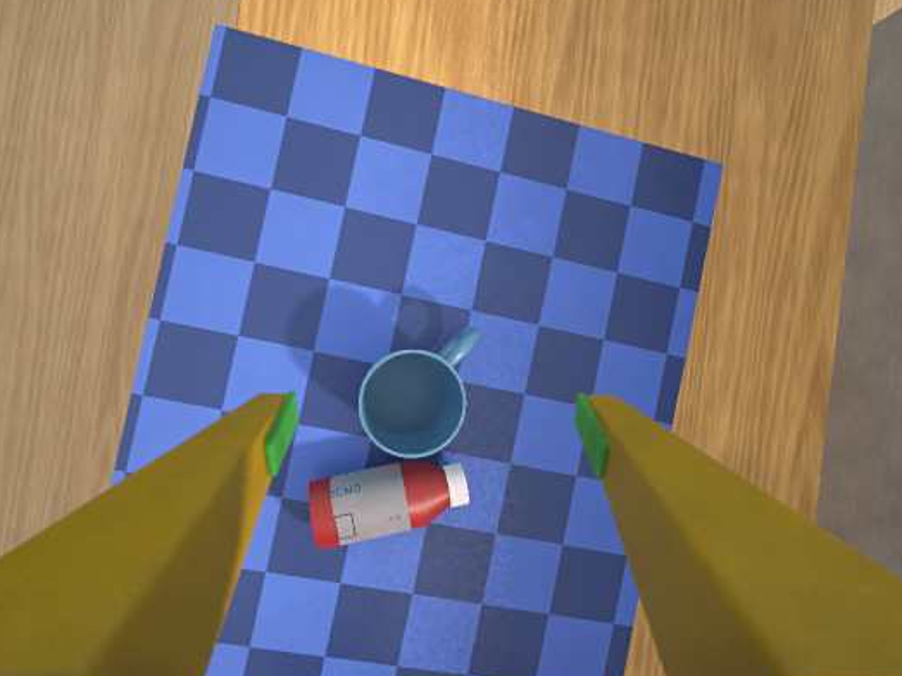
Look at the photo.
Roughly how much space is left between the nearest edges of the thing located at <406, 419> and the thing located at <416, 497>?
1.3 centimeters
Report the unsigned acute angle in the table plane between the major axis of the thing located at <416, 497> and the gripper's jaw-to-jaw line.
10°
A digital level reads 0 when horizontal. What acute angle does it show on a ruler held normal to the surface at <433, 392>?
90°
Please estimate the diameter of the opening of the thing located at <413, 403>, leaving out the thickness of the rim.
6.7 centimeters
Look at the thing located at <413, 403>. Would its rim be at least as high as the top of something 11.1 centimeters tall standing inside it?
No
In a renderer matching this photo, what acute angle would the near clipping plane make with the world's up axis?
80°
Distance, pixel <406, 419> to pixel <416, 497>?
6.5 centimeters
